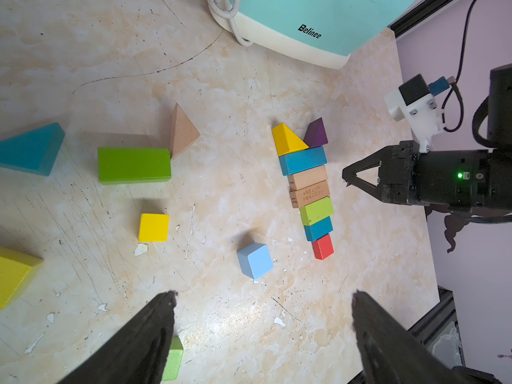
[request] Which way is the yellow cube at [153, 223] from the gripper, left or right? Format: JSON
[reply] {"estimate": "left"}
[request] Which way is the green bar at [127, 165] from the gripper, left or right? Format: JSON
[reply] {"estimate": "left"}
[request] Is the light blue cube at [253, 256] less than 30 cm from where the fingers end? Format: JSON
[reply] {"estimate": true}
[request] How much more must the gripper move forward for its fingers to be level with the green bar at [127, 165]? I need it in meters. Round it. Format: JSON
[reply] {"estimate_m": 0.12}
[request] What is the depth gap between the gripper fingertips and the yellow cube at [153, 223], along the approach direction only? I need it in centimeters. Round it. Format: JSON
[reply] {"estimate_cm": 11}
